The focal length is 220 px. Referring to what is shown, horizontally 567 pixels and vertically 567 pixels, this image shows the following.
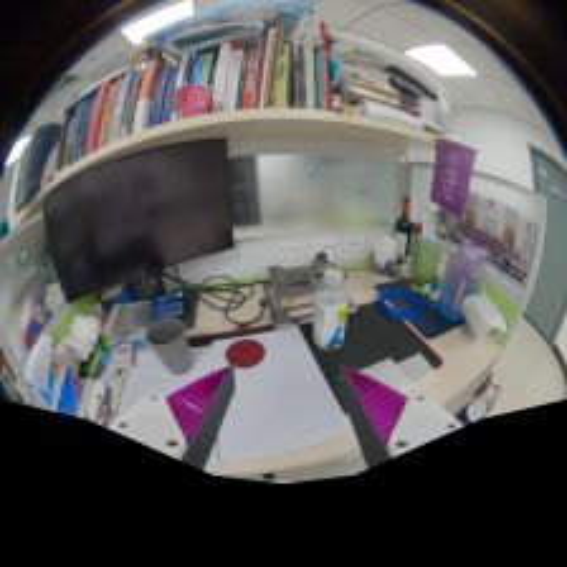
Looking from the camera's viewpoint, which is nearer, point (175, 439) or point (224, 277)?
point (175, 439)

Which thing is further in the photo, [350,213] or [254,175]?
[350,213]

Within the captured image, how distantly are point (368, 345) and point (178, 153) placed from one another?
0.643 metres

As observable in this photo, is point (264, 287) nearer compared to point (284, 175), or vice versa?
point (284, 175)

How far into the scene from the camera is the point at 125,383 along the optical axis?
0.358m

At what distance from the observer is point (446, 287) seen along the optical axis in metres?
0.490

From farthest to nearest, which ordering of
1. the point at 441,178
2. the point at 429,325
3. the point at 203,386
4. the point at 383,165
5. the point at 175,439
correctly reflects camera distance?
the point at 383,165 → the point at 429,325 → the point at 441,178 → the point at 203,386 → the point at 175,439

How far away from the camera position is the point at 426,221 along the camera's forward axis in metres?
0.573

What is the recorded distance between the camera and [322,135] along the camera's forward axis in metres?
0.534

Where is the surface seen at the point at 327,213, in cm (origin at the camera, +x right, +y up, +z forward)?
(14.5, 23.1, 71.5)

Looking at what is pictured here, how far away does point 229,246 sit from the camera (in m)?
0.613

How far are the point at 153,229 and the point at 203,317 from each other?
28.3 cm

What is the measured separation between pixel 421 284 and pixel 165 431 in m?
0.787

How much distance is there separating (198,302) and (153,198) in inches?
13.83

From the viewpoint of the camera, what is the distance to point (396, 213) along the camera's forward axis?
767mm

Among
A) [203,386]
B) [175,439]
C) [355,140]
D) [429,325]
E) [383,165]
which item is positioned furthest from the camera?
[383,165]

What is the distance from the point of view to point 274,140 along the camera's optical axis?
1.813 feet

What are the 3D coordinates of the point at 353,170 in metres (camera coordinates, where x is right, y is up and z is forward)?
(0.231, 0.377, 0.656)

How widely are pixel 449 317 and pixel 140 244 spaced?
0.855m

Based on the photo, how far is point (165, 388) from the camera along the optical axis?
367mm

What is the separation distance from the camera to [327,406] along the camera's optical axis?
1.114ft

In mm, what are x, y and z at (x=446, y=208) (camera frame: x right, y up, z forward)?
(404, 183, 416)

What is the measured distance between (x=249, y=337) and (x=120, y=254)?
402mm
